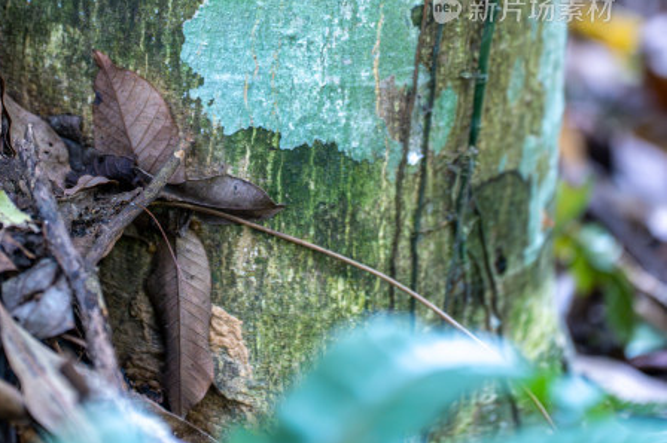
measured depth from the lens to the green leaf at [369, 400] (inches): 12.8
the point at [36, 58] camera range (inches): 19.0
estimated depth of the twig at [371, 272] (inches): 19.2
